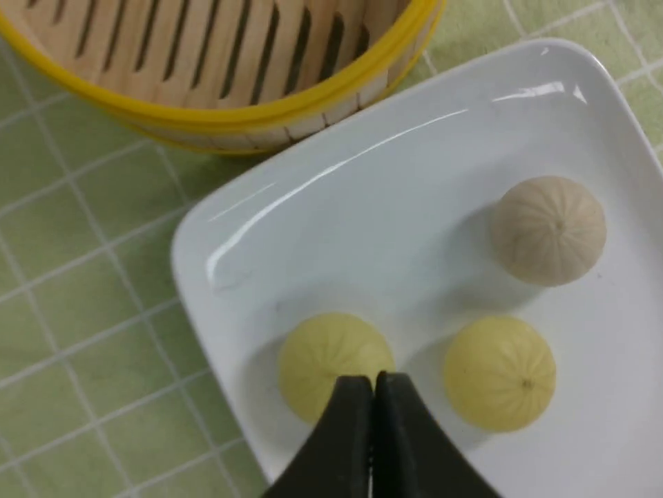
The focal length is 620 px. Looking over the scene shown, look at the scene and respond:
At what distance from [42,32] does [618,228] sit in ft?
0.947

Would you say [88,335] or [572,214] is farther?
[88,335]

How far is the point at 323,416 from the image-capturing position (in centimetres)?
9.8

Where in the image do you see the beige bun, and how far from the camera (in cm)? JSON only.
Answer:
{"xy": [548, 229], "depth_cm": 27.7}

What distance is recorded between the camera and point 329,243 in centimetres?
31.9

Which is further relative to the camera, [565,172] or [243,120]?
[565,172]

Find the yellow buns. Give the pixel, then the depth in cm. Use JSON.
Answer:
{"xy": [330, 356], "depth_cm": 28.3}

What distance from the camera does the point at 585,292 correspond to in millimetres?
316

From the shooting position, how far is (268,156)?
1.080ft

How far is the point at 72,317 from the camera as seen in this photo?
0.330 m

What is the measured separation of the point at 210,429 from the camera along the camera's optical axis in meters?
0.326

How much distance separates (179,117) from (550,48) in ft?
0.636

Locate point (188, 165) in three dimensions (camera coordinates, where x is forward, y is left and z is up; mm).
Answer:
(328, 74, 43)

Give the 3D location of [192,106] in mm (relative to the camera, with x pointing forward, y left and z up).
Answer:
(295, 65, 67)

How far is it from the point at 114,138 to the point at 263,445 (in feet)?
0.575

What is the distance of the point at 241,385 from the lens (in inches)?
12.27

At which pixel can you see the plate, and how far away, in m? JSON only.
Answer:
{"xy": [382, 227], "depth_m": 0.319}

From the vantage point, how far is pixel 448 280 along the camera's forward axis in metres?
0.318

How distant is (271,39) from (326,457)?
25.4 centimetres
